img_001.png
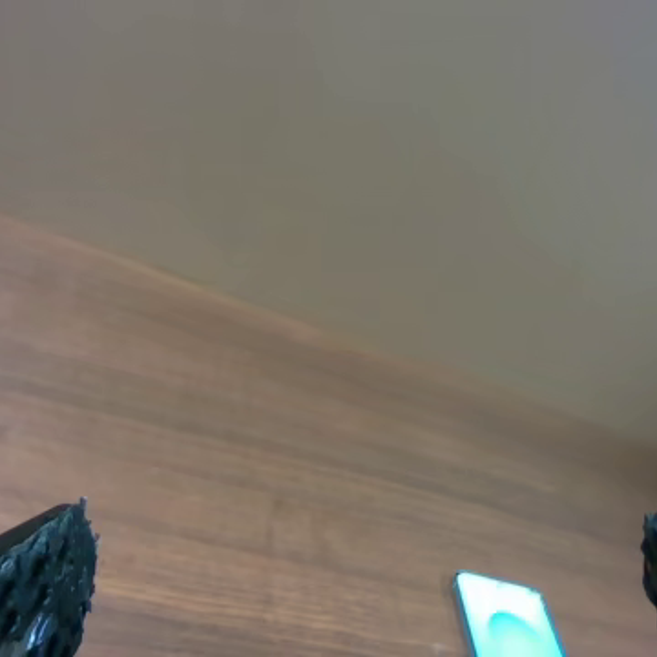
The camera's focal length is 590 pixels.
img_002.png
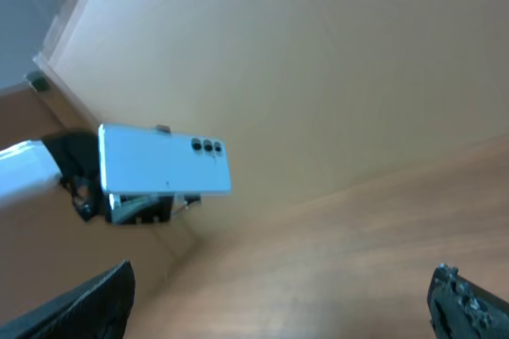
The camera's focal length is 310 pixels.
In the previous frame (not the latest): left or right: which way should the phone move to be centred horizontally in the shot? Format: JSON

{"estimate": "left"}

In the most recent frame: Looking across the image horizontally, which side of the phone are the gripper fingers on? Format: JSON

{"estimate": "right"}

